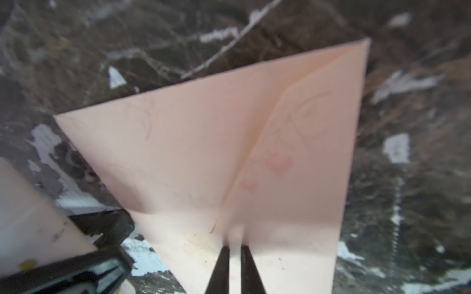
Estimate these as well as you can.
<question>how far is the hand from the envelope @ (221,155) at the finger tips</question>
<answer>5.7cm</answer>
